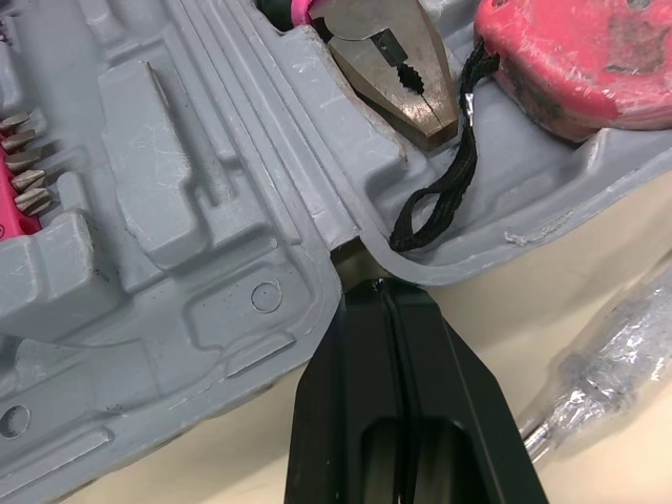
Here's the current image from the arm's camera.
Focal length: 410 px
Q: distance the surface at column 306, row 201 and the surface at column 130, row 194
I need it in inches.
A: 1.9 inches
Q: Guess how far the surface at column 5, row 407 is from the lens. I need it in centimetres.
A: 10.2 centimetres
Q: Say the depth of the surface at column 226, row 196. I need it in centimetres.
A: 10.4 centimetres
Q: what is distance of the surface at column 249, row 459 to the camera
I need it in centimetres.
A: 9.2 centimetres
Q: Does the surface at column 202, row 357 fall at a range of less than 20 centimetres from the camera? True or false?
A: True
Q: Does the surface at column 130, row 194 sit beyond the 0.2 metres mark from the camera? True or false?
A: False
